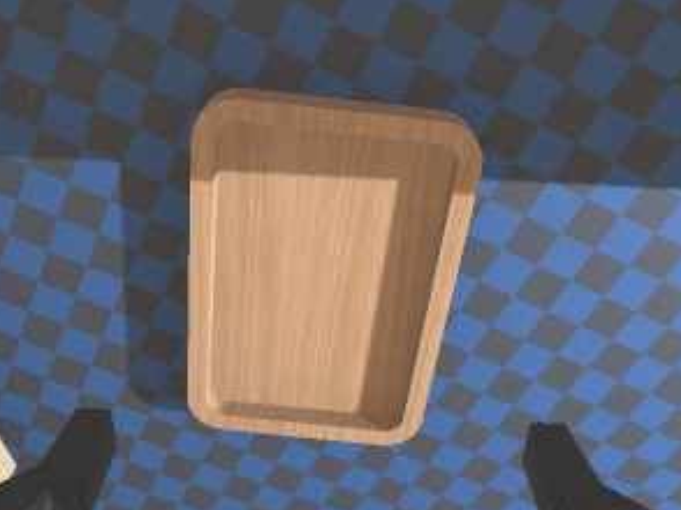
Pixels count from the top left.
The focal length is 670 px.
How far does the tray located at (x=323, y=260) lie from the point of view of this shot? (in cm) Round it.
20cm
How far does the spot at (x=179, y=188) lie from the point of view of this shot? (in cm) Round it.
19cm
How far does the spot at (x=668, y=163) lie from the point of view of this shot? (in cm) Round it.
19cm
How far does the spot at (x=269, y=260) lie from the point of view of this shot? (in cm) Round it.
20cm
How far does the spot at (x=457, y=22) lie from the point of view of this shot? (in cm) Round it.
17cm
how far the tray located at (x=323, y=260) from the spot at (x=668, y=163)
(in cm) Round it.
10cm
